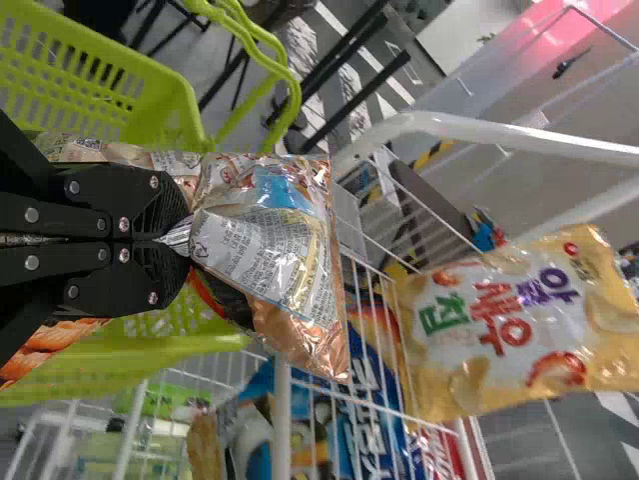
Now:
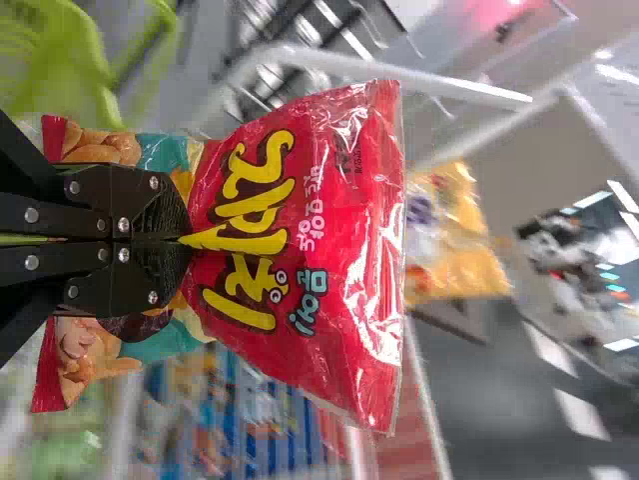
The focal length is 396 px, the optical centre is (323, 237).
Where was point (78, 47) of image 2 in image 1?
[175, 110]
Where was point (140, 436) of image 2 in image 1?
out of view
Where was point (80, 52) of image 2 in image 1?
[177, 115]
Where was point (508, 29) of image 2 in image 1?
[567, 66]
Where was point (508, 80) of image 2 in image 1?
[569, 118]
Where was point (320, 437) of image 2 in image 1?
out of view
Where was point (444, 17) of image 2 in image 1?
[494, 57]
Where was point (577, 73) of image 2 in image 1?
out of view
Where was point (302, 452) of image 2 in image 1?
out of view
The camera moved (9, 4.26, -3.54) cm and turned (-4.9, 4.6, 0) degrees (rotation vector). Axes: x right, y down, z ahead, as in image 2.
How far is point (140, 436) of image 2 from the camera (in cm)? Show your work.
Match in image 1: out of view, so can't triangulate
Depth by eye ~ 43.5 cm
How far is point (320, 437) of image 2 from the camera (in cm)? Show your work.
Match in image 1: out of view, so can't triangulate
Depth by eye ~ 41.7 cm
